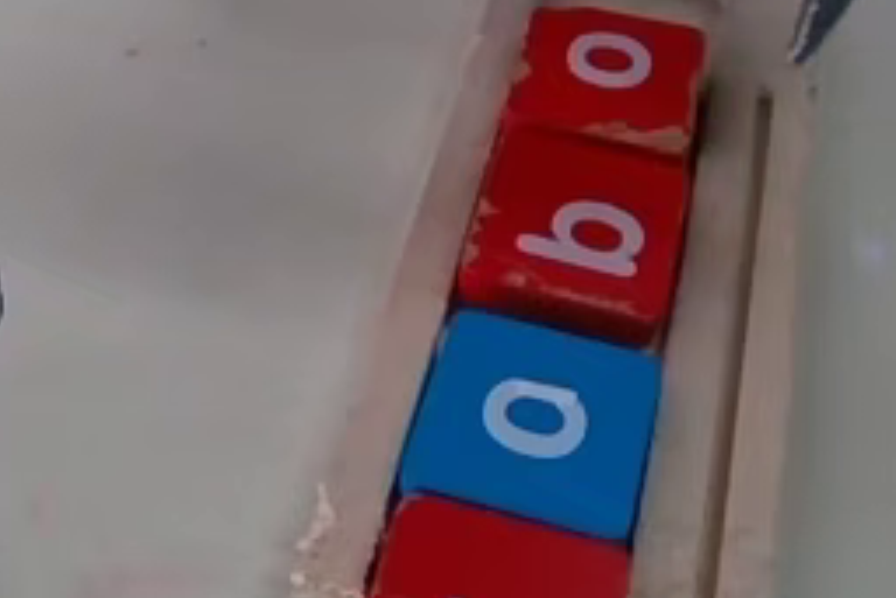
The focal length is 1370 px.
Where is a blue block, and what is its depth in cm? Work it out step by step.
Pixel: (537, 421)
Endpoints: (422, 399), (648, 448)
Span in pixels = √((648 - 422)² + (448 - 399)²) = 231 px
Actual span ≈ 3.1 cm
Distance from the camera = focal length · actual span / span in pixels = 1370 · 3.1 / 231 = 18.4 cm
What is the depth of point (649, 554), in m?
0.17
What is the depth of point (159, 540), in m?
0.18
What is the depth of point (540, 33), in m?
0.23
